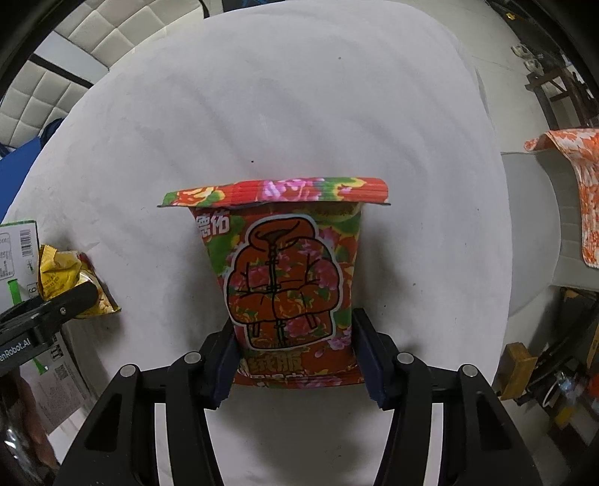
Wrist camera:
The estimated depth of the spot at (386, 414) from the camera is 0.108 m.
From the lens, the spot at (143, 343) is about 0.122 m away.
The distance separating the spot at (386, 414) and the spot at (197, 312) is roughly 0.127 m.
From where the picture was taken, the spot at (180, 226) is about 0.103 m away.
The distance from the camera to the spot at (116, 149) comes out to 0.098 m.
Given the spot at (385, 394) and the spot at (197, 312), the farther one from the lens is the spot at (197, 312).
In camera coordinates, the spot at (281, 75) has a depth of 0.084 m.
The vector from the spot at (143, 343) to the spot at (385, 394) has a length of 0.147 m.
